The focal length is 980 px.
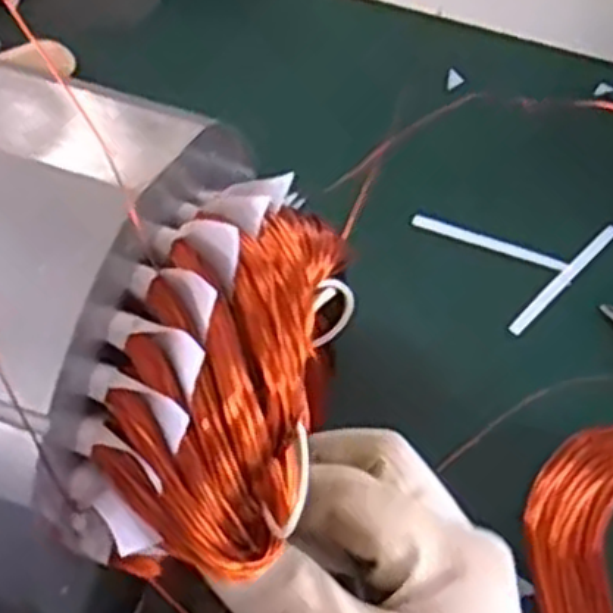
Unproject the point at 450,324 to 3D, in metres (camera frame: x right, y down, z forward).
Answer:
(0.067, 0.008, 0.448)

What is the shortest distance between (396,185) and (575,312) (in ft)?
0.35

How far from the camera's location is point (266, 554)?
0.828ft

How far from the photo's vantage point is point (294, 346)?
249 mm

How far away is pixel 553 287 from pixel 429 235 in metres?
0.06

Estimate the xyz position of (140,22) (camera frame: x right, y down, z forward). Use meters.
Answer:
(-0.093, -0.160, 0.561)

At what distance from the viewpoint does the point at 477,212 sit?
1.603 feet

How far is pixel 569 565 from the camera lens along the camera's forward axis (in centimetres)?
38.3

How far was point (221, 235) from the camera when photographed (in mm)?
248

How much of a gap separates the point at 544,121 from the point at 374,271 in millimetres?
136

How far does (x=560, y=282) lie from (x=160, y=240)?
257 millimetres

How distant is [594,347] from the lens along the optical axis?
0.43 m

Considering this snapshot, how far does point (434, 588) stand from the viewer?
0.27 meters

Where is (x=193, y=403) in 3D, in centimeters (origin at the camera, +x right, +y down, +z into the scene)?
(-2.7, 2.4, 23.7)

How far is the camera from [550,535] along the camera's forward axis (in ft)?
1.27

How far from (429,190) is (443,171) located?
0.046 ft

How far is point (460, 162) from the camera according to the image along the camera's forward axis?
1.638 feet
